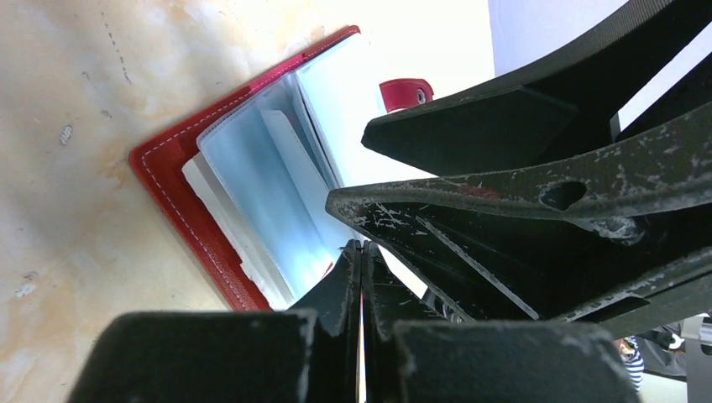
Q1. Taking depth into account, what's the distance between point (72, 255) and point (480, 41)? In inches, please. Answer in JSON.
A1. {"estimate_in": 18.9}

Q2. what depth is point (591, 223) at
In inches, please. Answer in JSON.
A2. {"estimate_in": 3.1}

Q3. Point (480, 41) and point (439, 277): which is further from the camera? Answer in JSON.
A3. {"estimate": "point (480, 41)"}

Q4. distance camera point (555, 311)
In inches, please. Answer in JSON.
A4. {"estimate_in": 4.0}

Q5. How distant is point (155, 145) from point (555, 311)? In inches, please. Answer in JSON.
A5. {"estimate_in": 5.5}

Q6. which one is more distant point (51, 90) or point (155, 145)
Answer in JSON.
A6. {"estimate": "point (155, 145)"}

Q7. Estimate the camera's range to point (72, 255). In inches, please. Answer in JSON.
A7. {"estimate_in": 4.2}

